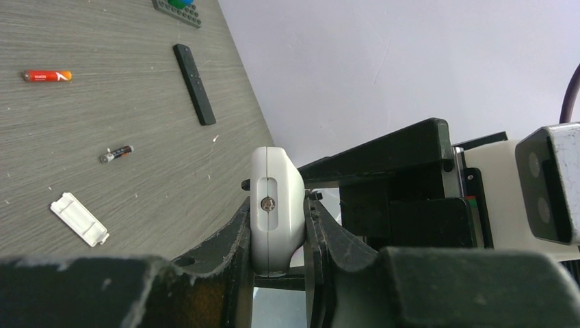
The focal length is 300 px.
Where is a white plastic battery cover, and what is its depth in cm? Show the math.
Location: (78, 219)
Edges: (59, 199), (103, 243)
Apparent span = √((103 − 59)² + (243 − 199)²) = 62 px
True span ≈ 6.1 cm
Distance from the camera = focal length × true span / apparent span = 300 × 6.1 / 62 = 29.5 cm
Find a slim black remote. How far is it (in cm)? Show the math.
Location: (193, 83)
Edges: (179, 43), (209, 125)
Apparent span = √((209 − 179)² + (125 − 43)²) = 87 px
True span ≈ 15.3 cm
Distance from the camera = focal length × true span / apparent span = 300 × 15.3 / 87 = 52.8 cm
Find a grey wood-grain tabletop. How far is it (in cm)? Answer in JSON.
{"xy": [137, 41], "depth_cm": 44.0}
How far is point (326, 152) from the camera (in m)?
0.853
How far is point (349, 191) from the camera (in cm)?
20.9
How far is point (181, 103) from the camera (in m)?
0.499
